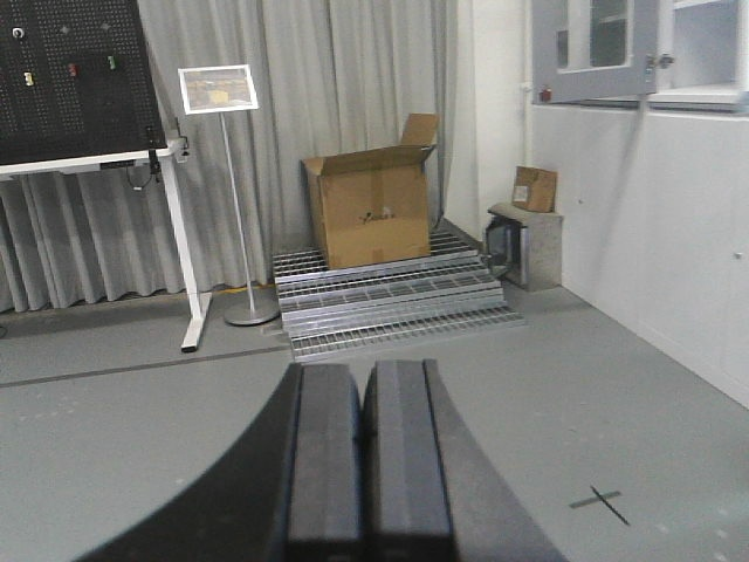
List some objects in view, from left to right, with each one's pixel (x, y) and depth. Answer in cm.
1. black pegboard: [75, 76], 213.2 cm
2. white metal-leg table: [199, 302], 266.0 cm
3. sign stand: [205, 89], 237.7 cm
4. gray curtain: [330, 76], 297.4 cm
5. large cardboard box: [371, 206], 255.6 cm
6. metal grating steps: [448, 292], 248.0 cm
7. gray metal box: [529, 244], 268.3 cm
8. small cardboard box: [534, 190], 267.8 cm

